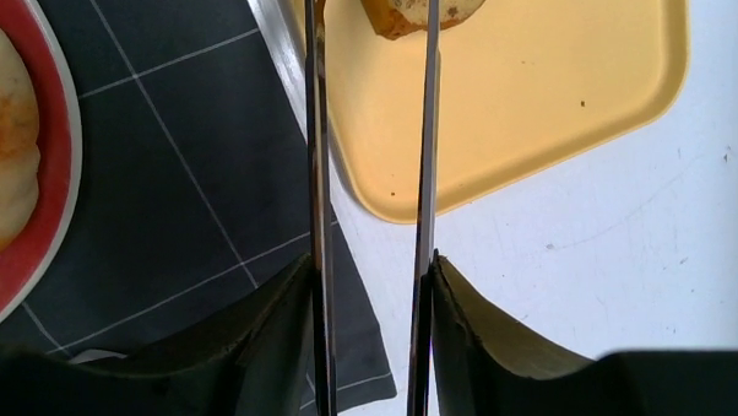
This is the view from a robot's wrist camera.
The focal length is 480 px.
In the image, the sideways direction toward the plate seen at (28, 255) for the gripper is left.
Sideways direction for the yellow tray seen at (570, 59) to reach alignment with the gripper, in image terms: left.
the yellow tray seen at (570, 59) is the destination; in depth from the camera, the plate seen at (28, 255) goes farther
Horizontal move in the image needed to bring the yellow tray seen at (570, 59) to the grey placemat seen at (191, 209): left.
The vertical direction in the picture that takes the yellow tray seen at (570, 59) to the plate seen at (28, 255) is down.
Looking at the image, the yellow tray seen at (570, 59) is positioned relative to the grey placemat seen at (191, 209) in this vertical direction: up.
